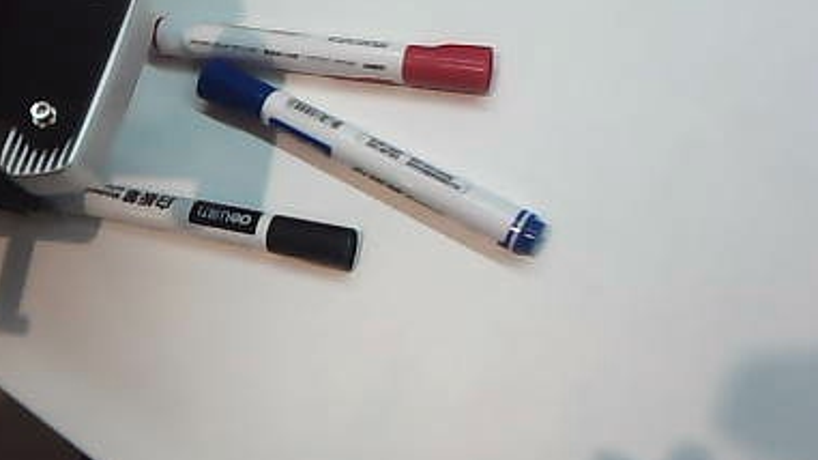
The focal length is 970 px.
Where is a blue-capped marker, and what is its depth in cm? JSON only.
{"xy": [224, 84], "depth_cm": 38.1}
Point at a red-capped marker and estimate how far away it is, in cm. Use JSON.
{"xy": [439, 67], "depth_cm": 35.4}
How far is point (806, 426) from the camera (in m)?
0.30
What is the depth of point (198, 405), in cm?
36.5
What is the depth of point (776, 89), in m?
0.33
